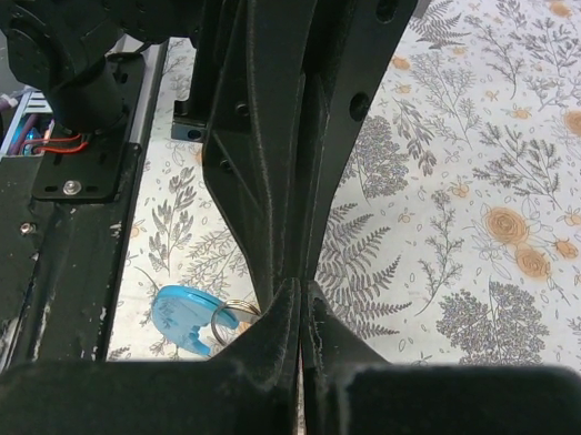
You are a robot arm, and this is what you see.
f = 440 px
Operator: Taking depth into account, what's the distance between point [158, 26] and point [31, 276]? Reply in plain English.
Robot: The distance of point [158, 26] from point [31, 276] is about 22.1 cm.
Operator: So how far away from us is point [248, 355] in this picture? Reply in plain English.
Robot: From the lens, point [248, 355] is about 8.2 cm away.
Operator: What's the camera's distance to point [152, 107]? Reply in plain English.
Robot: Measured from the camera, point [152, 107] is 46.1 cm away.
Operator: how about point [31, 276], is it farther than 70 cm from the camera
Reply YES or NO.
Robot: NO
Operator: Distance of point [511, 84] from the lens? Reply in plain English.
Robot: From where the picture was taken, point [511, 84] is about 49.7 cm away.
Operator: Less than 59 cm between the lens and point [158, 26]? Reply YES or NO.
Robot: YES
